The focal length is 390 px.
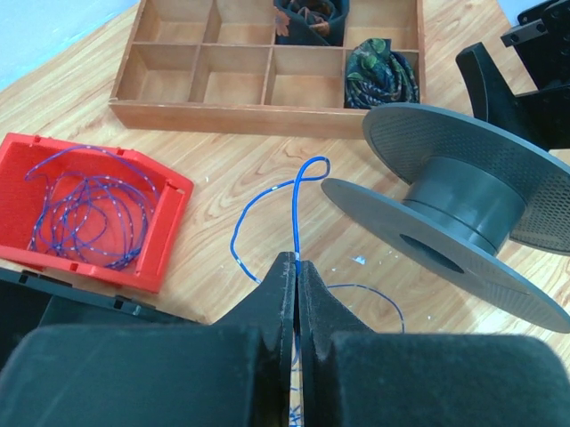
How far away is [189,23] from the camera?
0.525 meters

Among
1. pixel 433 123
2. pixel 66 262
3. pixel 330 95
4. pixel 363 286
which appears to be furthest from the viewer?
pixel 330 95

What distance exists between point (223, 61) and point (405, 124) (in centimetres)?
30.8

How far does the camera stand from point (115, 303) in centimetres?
31.4

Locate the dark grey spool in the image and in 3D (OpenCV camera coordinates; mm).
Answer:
(458, 205), at (103, -5, 224)

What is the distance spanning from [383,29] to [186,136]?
0.950ft

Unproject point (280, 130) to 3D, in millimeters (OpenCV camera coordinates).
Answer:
(-4, -96, 444)

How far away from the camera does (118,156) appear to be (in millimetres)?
368

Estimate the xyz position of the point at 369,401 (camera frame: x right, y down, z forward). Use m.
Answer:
(0.007, 0.015, 0.031)

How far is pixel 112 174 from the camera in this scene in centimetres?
41.1

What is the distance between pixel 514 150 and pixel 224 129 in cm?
32.6

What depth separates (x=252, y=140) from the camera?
45.5 centimetres

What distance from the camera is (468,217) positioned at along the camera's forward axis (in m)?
0.221

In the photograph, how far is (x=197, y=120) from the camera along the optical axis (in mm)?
442

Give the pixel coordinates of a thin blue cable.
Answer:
[295,209]

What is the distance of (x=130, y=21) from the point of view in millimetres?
541

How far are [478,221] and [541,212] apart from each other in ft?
0.152

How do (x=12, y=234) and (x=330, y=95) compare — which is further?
(x=330, y=95)

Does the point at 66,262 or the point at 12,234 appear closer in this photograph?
the point at 66,262
